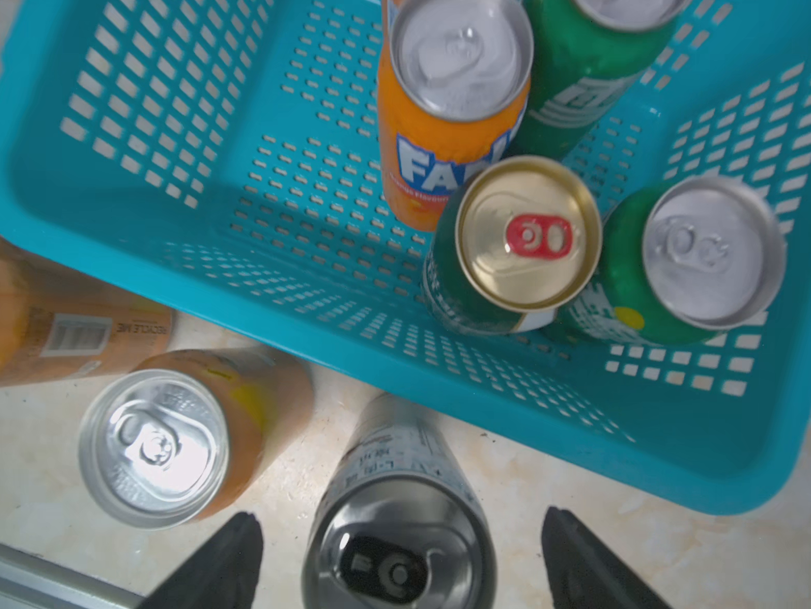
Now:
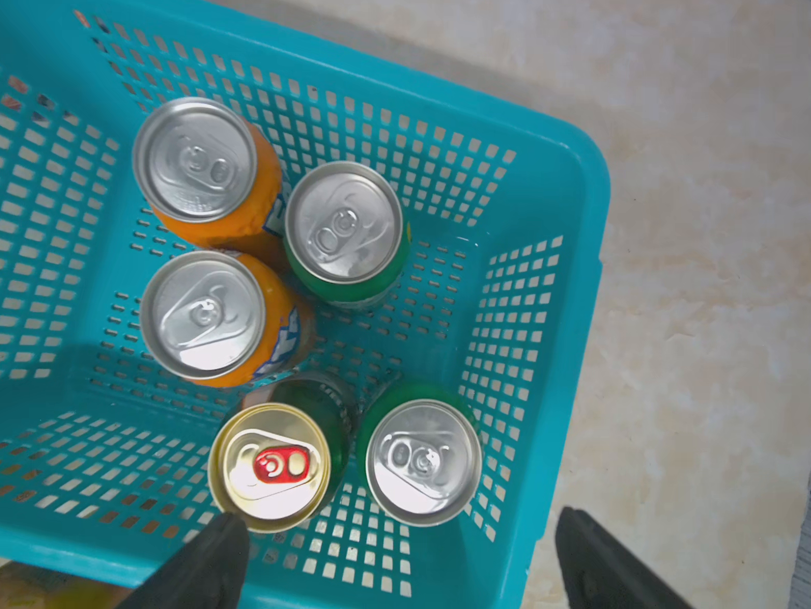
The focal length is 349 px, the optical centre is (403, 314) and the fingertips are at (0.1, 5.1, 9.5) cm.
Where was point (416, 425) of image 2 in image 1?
[697, 211]
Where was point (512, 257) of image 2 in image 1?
[727, 107]
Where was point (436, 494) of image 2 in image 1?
[724, 294]
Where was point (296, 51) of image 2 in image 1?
out of view
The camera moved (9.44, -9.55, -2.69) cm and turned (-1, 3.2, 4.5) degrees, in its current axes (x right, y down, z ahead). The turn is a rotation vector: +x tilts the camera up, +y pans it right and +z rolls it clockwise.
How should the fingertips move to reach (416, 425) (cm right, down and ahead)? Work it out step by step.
Match in image 1: (697, 211)
Lens distortion: small
Without the rotation = (697, 211) rotated by (1, -3.2, -4.5) degrees = (658, 188)
Shift in x = 658 - 416 = 242 px
Pixels from centre = 658 - 403 = 255 px
Depth = (focal length · move right - pixels from centre · move ahead) / shift = (349 · 9.44 - 255 · (-2.69)) / 242 = (3294.56 - (-685.95)) / 242 = 3980.51 / 242 = 16.4 cm
Right of the camera ≈ 0.6 cm
Down from the camera ≈ 4.8 cm
From the fingertips = (right, down, depth) - fingertips = (0.6, 4.8, 16.4) - (0.1, 5.1, 9.5) = (0.5, -0.3, 6.9) cm
Is that point where the fingertips would close? no
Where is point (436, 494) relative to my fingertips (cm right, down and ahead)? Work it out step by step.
Match in image 1: (724, 294)
Lens distortion: small
Without the rotation = (724, 294) rotated by (1, -3.2, -4.5) degrees = (688, 266)
Shift in x = 688 - 436 = 252 px
Pixels from centre = 688 - 403 = 285 px
Depth = (focal length · move right - pixels from centre · move ahead) / shift = (349 · 9.44 - 285 · (-2.69)) / 252 = (3294.56 - (-766.65)) / 252 = 4061.21 / 252 = 16.1 cm
Right of the camera ≈ 1.5 cm
Down from the camera ≈ 7.7 cm
From the fingertips = (right, down, depth) - fingertips = (1.5, 7.7, 16.1) - (0.1, 5.1, 9.5) = (1.4, 2.6, 6.6) cm
Is that point where the fingertips would close? no
